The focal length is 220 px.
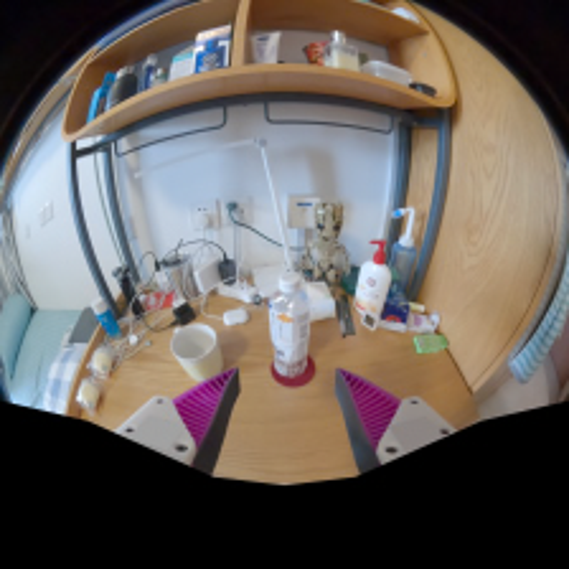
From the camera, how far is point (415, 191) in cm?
50.1

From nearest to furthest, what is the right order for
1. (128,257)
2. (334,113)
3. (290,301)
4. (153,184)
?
(290,301) → (334,113) → (153,184) → (128,257)

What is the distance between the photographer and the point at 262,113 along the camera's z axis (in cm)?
44.0

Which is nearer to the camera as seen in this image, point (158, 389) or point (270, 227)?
point (158, 389)

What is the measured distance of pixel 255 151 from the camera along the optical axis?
49.9 cm

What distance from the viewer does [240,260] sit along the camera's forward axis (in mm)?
673

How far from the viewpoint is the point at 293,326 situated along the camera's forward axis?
31.1 centimetres

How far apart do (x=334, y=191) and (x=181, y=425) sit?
2.060 ft

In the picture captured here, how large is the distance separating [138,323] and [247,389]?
37.1 centimetres

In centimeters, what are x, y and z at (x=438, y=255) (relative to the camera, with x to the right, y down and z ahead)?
(37.4, -6.9, 44.8)

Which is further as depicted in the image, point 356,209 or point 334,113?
point 356,209

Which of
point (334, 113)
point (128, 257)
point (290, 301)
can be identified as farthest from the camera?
point (128, 257)

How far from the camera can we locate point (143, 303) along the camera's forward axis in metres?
0.57

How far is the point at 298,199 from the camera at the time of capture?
21.28 inches

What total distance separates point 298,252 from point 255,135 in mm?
354

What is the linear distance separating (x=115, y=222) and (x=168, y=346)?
16.83 inches

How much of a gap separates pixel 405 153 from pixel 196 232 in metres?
0.65

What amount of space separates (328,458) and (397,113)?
2.277 ft

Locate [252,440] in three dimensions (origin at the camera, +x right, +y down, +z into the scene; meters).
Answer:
(-0.053, 0.254, 0.288)

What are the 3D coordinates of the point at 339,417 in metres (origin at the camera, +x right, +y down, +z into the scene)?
(0.090, 0.228, 0.318)

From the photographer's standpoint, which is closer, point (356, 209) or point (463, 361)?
point (463, 361)

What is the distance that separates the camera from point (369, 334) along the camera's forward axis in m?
0.47

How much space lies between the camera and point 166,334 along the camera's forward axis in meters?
0.48
